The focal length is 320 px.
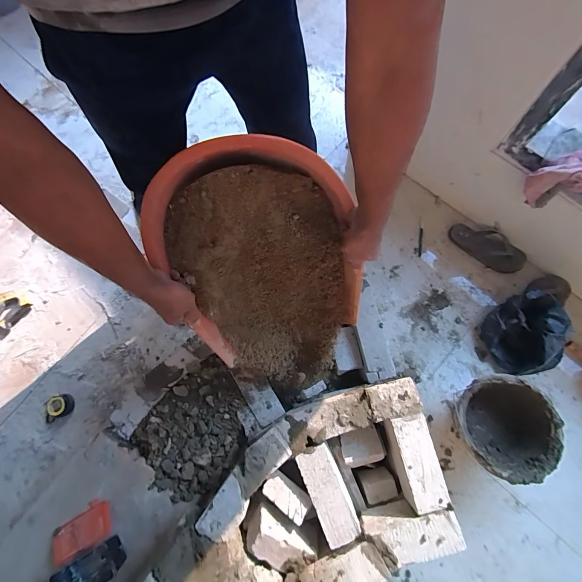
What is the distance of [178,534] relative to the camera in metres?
0.66

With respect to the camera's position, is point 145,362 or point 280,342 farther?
point 145,362

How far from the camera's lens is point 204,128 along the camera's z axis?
130.9 centimetres

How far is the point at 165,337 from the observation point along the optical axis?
3.499 feet

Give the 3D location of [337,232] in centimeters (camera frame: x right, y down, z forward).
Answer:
(9.5, -11.8, 64.9)

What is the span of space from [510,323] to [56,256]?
1.54 metres

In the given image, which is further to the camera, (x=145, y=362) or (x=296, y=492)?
(x=145, y=362)

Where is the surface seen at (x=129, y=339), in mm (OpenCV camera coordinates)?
(-538, 160, 1070)

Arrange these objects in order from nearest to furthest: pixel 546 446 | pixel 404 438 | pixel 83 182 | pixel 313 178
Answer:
1. pixel 83 182
2. pixel 313 178
3. pixel 404 438
4. pixel 546 446

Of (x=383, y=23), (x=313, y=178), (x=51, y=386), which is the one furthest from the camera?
(x=51, y=386)

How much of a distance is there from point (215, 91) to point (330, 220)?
100.7cm

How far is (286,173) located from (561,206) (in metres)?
0.81

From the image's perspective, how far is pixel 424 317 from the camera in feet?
3.47

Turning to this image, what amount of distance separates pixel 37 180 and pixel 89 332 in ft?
2.89

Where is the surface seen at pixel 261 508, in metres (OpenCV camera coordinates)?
(-0.067, 0.489, 0.718)

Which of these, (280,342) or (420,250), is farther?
(420,250)

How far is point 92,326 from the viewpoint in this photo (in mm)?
1072

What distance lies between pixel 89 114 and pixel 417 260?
99.6 centimetres

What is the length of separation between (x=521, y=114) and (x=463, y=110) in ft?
0.50

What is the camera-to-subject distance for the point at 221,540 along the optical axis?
0.65 meters

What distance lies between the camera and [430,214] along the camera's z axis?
3.836 ft

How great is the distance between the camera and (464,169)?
1.01m

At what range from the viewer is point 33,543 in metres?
0.78
